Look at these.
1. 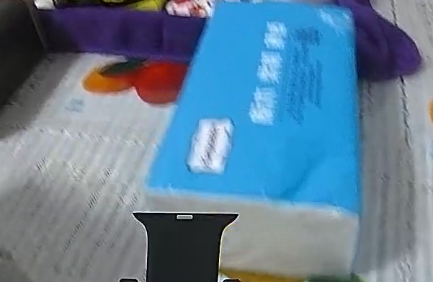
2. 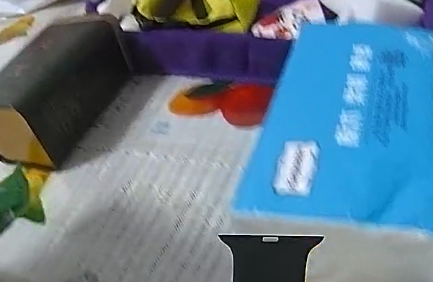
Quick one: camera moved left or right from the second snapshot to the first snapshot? right
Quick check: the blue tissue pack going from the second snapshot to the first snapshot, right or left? left
